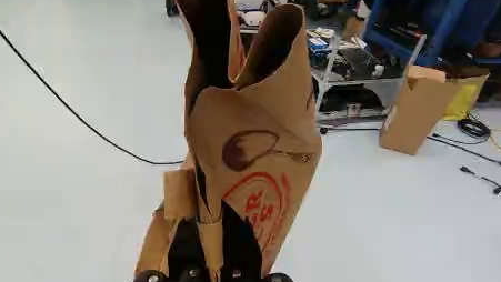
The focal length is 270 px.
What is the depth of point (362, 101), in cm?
184.3
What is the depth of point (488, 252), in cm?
112.5
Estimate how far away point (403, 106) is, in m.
1.525
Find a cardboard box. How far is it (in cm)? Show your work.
Pixel: (424, 93)
Edges: (395, 101), (438, 120)
Span in the image = √((438 − 395)² + (120 − 101)²) = 47 px
Real span ≈ 25.3 cm
Depth = focal length × real span / span in the image = 270 × 25.3 / 47 = 145.3 cm
